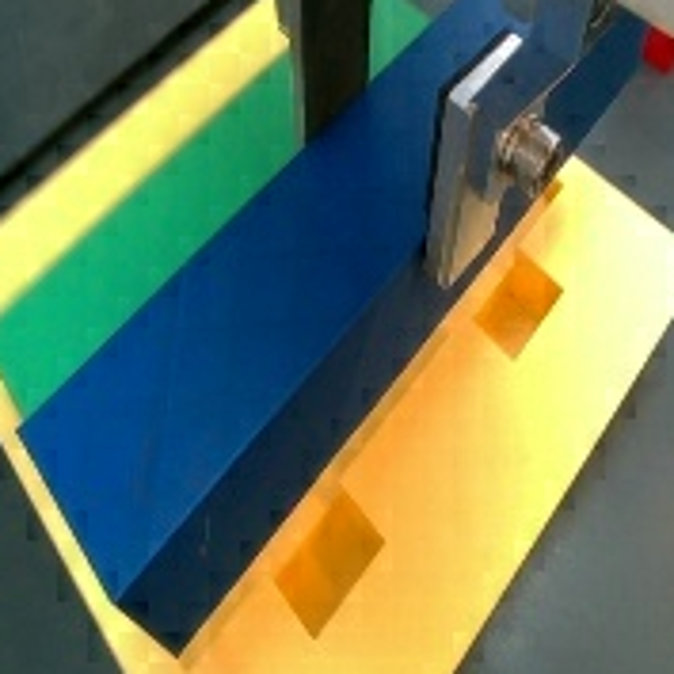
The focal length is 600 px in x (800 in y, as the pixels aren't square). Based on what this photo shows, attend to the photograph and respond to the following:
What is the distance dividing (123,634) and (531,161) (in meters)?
0.169

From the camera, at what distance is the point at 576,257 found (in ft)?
0.781

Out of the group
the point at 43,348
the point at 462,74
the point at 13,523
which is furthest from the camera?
the point at 13,523

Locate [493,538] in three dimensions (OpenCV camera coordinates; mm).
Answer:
(52, 50, 198)

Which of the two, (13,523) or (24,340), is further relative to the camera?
(13,523)

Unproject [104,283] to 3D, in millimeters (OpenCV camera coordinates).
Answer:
(-83, -15, 215)

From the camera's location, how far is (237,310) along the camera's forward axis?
0.417 ft

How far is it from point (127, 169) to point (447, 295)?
0.583 feet

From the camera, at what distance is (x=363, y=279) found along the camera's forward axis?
12.8cm

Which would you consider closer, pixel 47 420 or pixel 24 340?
pixel 47 420

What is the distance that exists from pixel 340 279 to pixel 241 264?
2.2cm

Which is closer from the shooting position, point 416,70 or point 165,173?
point 416,70

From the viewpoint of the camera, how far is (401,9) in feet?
0.856

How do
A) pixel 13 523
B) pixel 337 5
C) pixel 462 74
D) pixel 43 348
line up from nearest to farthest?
1. pixel 462 74
2. pixel 337 5
3. pixel 43 348
4. pixel 13 523

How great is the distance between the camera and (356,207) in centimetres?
13.7

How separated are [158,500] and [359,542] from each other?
12.2 centimetres

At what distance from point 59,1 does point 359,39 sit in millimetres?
276

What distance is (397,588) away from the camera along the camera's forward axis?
0.640 feet

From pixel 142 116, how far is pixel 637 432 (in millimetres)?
254

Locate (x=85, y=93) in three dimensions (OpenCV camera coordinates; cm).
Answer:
(-15.1, -11.0, 35.6)

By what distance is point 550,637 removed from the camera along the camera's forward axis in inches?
9.29

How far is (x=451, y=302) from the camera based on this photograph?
0.160 metres

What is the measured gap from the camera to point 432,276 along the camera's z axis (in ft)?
0.469
